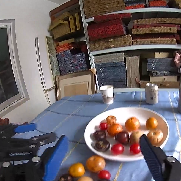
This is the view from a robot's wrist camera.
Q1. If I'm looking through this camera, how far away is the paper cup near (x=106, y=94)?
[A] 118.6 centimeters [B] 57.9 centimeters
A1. B

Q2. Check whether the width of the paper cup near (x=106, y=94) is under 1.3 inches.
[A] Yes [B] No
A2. B

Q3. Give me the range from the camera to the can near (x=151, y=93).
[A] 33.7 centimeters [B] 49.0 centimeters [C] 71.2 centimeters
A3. B

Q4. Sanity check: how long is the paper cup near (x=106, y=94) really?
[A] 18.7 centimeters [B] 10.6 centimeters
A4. B

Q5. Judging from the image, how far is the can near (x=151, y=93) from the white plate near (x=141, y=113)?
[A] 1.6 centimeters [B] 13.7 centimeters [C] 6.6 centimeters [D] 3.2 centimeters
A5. B

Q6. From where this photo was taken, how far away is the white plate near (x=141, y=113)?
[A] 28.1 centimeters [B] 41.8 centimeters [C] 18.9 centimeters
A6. B

